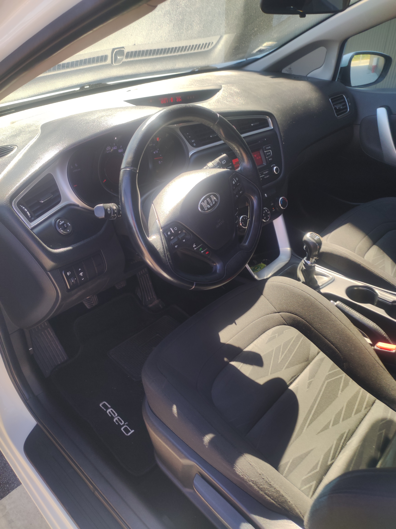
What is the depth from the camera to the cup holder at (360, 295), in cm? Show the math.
Opposite edges: (345, 291), (378, 296)
Real size parallel to the image plane ≈ 10.3 cm
Size in the image = √((378 − 345)² + (296 − 291)²) = 33 px
Focal length ≈ 260 px
Depth = focal length × real size / size in the image = 260 × 10.3 / 33 = 81.2 cm
